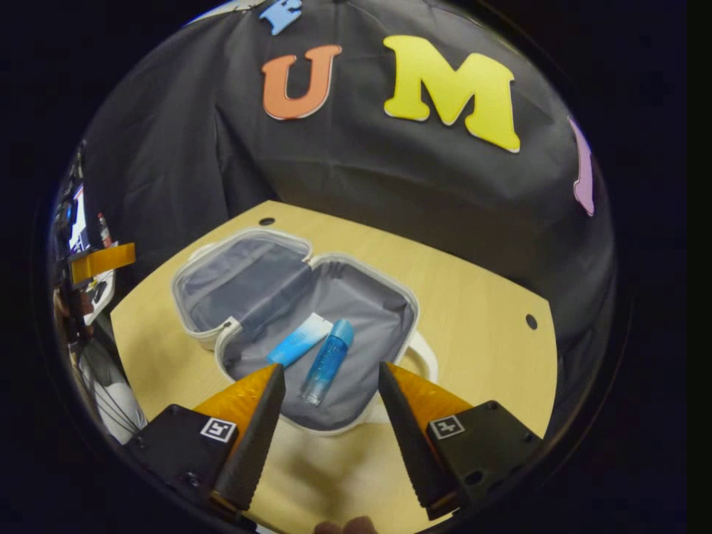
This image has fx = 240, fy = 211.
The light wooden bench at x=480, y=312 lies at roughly 46.0 cm from the camera.
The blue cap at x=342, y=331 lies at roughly 35.6 cm from the camera.
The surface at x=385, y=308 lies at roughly 42.3 cm from the camera.
